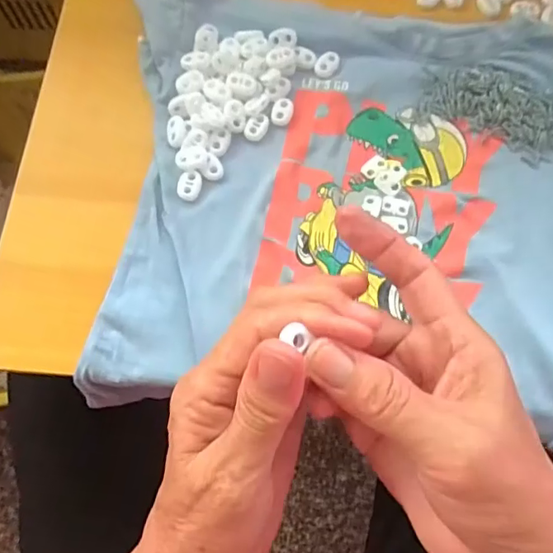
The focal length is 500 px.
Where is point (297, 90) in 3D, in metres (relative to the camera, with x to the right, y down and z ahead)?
(0.016, -0.140, 0.379)

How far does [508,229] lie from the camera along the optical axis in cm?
34.0

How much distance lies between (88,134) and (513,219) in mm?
311

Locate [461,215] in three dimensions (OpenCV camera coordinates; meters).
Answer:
(0.127, -0.042, 0.346)

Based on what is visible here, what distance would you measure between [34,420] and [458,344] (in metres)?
0.333

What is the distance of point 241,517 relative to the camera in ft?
0.628

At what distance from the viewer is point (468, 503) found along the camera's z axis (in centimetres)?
17.4

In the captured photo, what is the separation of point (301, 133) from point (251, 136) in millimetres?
37

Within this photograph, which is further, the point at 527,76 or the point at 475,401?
the point at 527,76

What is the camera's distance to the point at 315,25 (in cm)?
39.4

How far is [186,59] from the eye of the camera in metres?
0.374

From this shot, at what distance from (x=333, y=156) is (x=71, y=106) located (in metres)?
0.199

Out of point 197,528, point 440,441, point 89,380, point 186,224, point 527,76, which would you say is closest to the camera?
point 440,441

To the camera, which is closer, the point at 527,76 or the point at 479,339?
the point at 479,339

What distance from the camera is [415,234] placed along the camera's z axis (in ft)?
1.123

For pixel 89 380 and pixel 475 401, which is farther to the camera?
pixel 89 380

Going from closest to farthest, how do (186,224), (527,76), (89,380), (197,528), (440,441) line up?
(440,441) → (197,528) → (89,380) → (186,224) → (527,76)

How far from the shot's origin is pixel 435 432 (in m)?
0.176

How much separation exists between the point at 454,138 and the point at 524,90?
0.068m

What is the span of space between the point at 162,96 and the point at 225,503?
0.289 meters

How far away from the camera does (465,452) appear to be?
0.172 metres

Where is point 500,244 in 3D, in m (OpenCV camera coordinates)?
(0.150, -0.021, 0.337)

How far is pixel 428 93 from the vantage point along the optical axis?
1.233 feet
